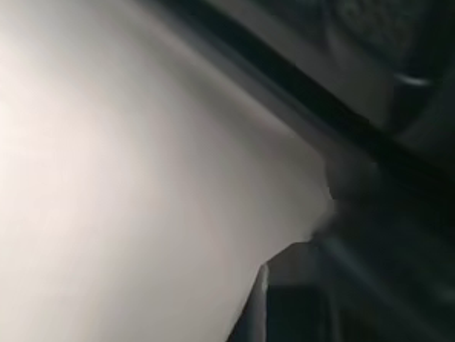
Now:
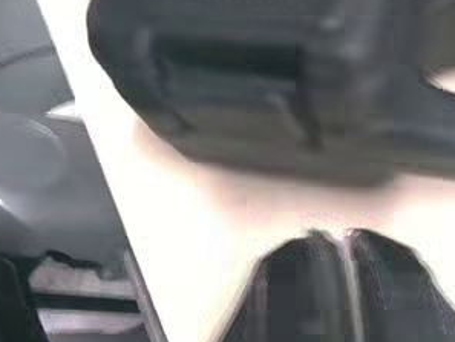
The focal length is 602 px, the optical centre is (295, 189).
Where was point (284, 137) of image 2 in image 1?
moved
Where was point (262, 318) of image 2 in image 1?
on the gripper
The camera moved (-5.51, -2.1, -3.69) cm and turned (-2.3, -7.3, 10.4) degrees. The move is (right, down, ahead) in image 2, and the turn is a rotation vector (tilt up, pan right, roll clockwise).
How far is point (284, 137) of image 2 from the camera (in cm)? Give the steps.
Match in image 1: it moved, so can't triangulate
Depth by eye ≈ 12.7 cm
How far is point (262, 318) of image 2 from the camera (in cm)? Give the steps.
Match in image 1: it moves with the camera, so can't triangulate
Depth by eye ≈ 7.1 cm
